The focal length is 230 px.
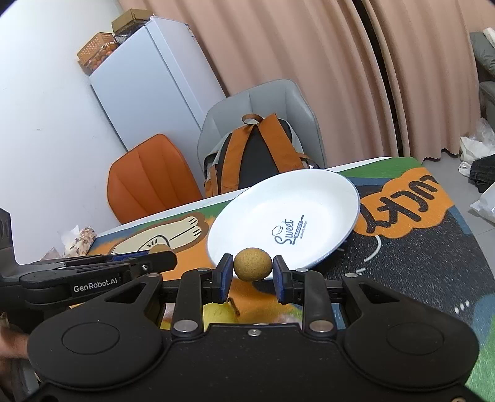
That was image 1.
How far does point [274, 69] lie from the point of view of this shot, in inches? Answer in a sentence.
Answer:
Point [274, 69] appears at a camera distance of 48.1 inches.
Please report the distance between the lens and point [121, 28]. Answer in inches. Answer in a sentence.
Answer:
The estimated depth of point [121, 28] from the camera is 30.7 inches.
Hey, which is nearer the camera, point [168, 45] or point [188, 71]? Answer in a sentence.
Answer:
Of the two, point [168, 45] and point [188, 71], the one nearest the camera is point [168, 45].
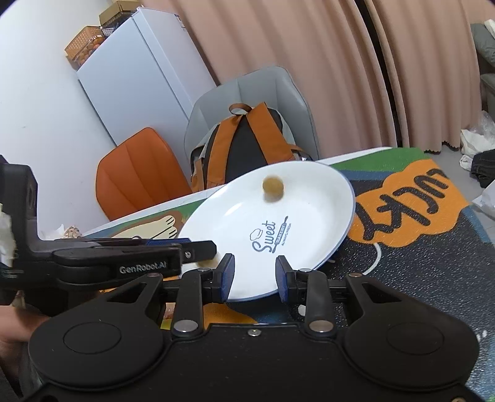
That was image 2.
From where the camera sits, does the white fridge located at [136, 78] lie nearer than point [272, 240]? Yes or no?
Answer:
no
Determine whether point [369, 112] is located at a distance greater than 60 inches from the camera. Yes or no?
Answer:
no
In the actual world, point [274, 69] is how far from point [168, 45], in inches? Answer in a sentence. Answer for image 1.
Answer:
distance from point [274, 69] to point [168, 45] is roughly 26.0 inches
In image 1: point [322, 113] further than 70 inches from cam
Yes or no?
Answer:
no
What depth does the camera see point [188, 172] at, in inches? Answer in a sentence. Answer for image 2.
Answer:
Judging by eye, point [188, 172] is 40.6 inches from the camera.
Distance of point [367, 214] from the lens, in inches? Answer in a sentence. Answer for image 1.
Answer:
The photo places point [367, 214] at a depth of 10.8 inches.
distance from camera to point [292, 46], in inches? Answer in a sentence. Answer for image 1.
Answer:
In camera coordinates, point [292, 46] has a depth of 42.9 inches.
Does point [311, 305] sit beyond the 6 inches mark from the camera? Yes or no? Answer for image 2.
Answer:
no
